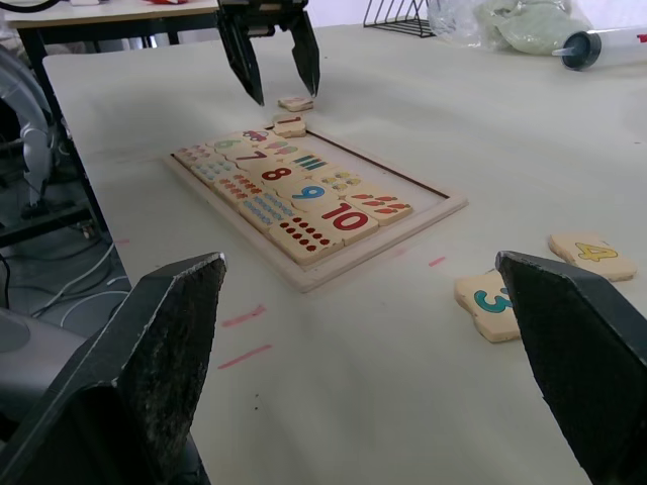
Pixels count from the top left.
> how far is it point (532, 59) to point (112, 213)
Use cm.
60.4 cm or so.
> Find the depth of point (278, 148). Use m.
Around 0.320 m.
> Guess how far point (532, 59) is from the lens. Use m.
Maybe 0.576 m.
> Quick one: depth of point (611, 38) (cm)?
48.9 cm from the camera.
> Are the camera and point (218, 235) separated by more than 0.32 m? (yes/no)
No.
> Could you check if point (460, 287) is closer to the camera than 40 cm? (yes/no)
Yes.
